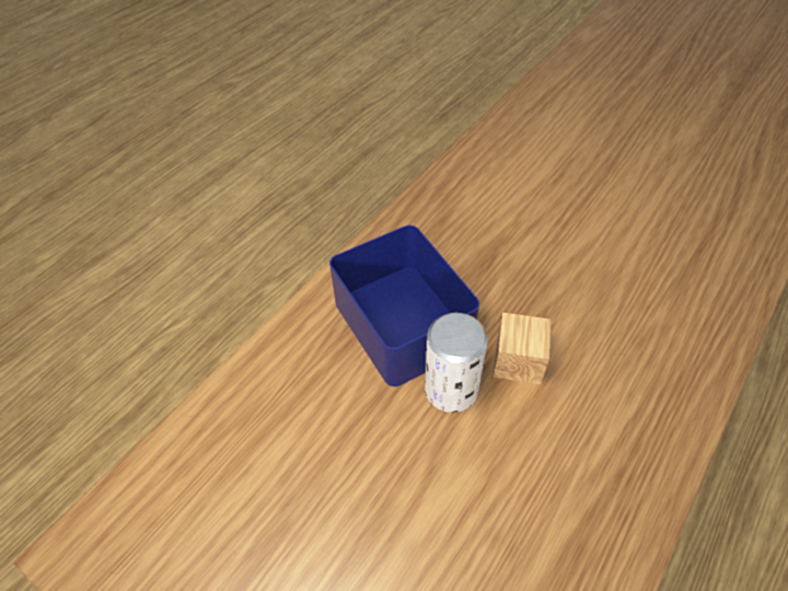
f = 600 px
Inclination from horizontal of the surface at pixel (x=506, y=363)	90 deg
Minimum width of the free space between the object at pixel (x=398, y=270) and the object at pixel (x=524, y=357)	30mm
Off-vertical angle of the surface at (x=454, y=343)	90 deg
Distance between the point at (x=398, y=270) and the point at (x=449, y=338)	240mm
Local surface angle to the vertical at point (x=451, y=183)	90 deg
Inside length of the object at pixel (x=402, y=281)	162mm
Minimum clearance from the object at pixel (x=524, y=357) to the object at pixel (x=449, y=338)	24mm
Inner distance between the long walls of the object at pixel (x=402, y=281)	128mm
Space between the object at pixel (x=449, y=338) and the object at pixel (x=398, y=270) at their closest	4mm
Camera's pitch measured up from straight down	38 deg
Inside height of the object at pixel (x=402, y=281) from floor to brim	84mm
